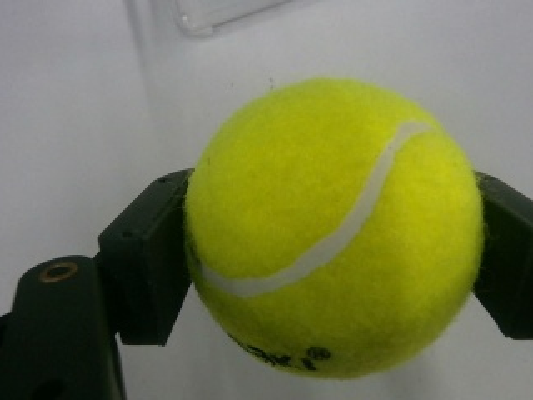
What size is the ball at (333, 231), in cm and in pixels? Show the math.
Actual span ≈ 6.3 cm
Opposite edges: (333, 79), (333, 377)
Span in pixels = 377 - 79 = 298 px
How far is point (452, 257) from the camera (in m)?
0.07
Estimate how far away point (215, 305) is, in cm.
7.8
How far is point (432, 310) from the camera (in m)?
0.07
